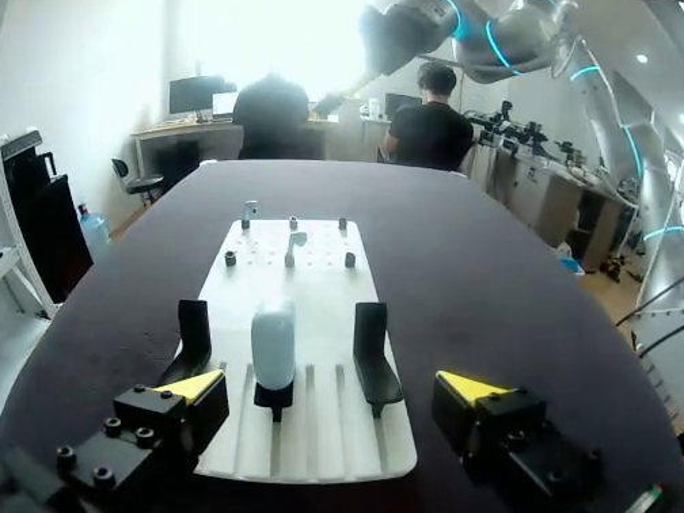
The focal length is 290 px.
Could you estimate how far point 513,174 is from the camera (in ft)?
5.782

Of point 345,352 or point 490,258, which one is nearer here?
point 345,352

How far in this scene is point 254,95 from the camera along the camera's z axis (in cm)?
144.2

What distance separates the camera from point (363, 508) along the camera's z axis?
10.6 centimetres

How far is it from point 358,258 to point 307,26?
8.863ft

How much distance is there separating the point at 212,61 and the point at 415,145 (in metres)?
2.171

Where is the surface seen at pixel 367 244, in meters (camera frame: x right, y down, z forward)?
(0.030, -0.014, 0.336)

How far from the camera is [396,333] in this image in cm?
22.2

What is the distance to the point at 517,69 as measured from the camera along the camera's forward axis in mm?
288

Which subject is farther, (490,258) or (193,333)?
(490,258)

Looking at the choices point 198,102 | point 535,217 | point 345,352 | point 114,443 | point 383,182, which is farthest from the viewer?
point 198,102

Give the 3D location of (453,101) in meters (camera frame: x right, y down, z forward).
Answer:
(1.183, -1.637, 2.517)

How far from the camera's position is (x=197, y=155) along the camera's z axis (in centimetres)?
216.7

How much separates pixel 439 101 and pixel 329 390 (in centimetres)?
155.0

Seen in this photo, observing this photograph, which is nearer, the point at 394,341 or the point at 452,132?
the point at 394,341

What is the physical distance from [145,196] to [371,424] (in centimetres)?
268.5

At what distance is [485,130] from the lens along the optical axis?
203.5 centimetres

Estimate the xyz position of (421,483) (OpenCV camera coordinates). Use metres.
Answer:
(0.047, 0.126, 0.118)

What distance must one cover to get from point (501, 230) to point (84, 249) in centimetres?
179.6

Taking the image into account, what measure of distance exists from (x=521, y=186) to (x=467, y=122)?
2.283 feet

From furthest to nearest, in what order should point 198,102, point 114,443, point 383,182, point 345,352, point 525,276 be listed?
point 198,102
point 383,182
point 525,276
point 345,352
point 114,443

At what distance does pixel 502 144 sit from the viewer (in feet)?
5.972

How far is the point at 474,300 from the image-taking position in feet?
0.867
